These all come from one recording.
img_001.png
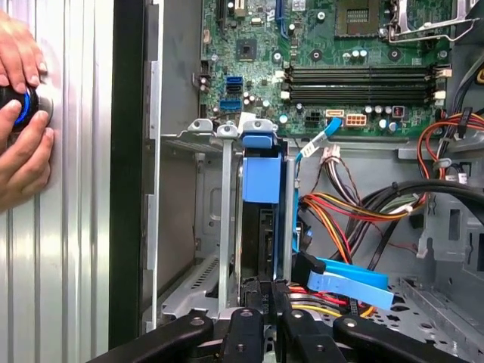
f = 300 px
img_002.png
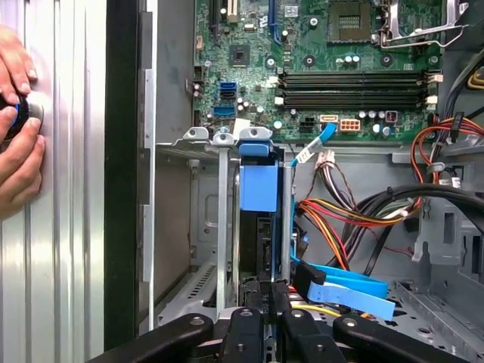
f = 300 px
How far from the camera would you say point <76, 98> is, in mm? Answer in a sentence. The distance between the camera and point <76, 98> comes out to 359 millimetres.
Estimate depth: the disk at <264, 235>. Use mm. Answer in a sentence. The distance from the camera to the disk at <264, 235> is 179 millimetres.
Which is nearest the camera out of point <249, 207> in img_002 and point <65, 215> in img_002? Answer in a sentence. Comparing how far point <249, 207> in img_002 and point <65, 215> in img_002 are from the camera, the nearer is point <249, 207> in img_002.
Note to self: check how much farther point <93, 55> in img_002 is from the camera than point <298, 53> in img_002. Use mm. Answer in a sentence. Depth-wise, point <93, 55> in img_002 exceeds point <298, 53> in img_002 by 47 millimetres.
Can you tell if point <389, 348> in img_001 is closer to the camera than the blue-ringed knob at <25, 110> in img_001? yes
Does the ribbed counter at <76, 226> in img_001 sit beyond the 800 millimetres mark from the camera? no
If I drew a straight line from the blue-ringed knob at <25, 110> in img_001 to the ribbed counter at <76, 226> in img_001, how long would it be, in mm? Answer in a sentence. A straight line from the blue-ringed knob at <25, 110> in img_001 to the ribbed counter at <76, 226> in img_001 would be 149 millimetres long.
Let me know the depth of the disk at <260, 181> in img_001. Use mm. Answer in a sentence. The disk at <260, 181> in img_001 lies at roughly 176 millimetres from the camera.
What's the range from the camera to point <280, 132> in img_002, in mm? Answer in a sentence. Seen from the camera, point <280, 132> in img_002 lies at a depth of 313 millimetres.
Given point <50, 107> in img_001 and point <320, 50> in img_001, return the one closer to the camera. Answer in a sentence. In the comparison between point <50, 107> in img_001 and point <320, 50> in img_001, the closer to the camera is point <320, 50> in img_001.
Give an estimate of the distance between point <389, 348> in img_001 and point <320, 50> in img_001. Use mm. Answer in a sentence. A straight line from point <389, 348> in img_001 to point <320, 50> in img_001 would be 290 millimetres long.
